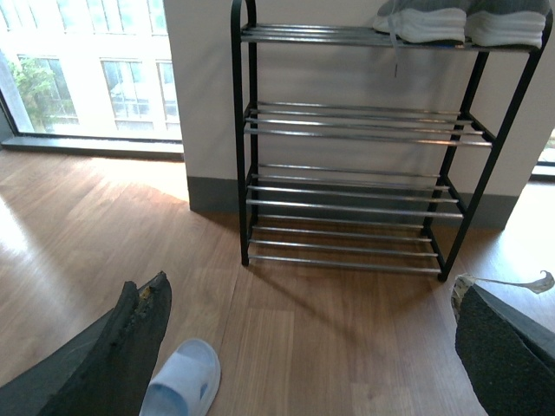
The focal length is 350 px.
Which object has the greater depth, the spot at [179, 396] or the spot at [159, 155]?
spot at [159, 155]
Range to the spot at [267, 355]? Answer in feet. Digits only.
2.1
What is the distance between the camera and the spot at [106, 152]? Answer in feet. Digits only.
4.6
